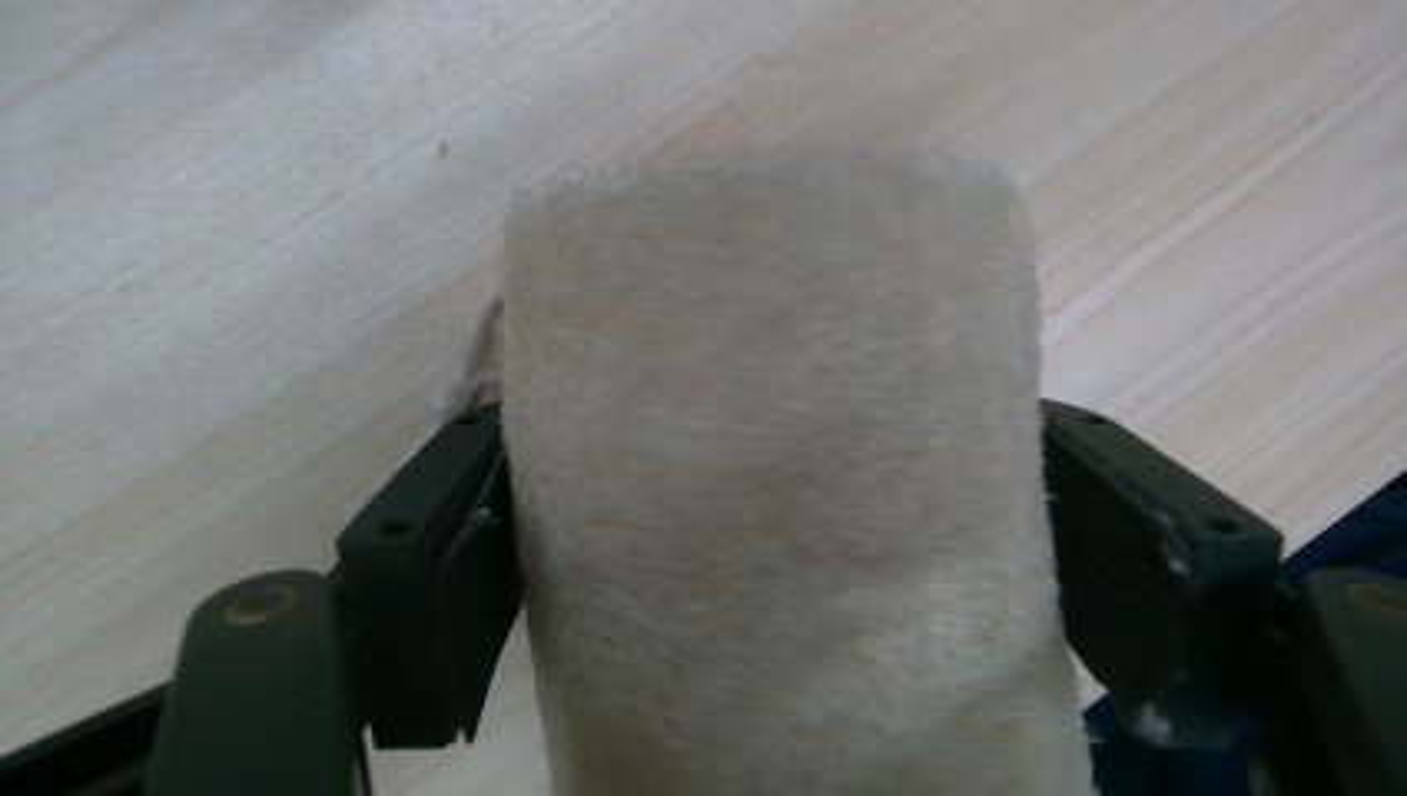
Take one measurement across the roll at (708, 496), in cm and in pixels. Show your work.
True size ~ 5.4 cm
Edges: (520, 517), (1038, 462)
Apparent size = sqrt((1038 - 520)**2 + (517 - 462)**2) = 521 px
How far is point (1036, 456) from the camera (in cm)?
7.4
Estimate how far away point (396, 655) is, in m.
0.068
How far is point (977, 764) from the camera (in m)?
0.068
